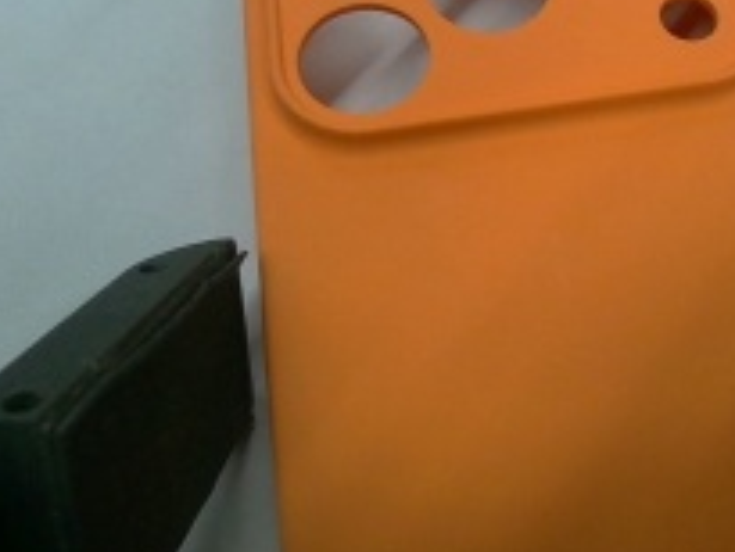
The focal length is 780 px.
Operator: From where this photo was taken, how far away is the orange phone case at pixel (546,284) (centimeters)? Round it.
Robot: 8 cm.
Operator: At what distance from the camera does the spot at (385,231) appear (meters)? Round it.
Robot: 0.09 m.
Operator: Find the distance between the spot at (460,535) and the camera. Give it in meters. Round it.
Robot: 0.08 m.
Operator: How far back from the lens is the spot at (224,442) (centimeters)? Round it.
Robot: 9 cm.
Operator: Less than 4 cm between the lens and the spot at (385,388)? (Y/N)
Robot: N.
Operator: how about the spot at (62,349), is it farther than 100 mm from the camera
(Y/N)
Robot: N.
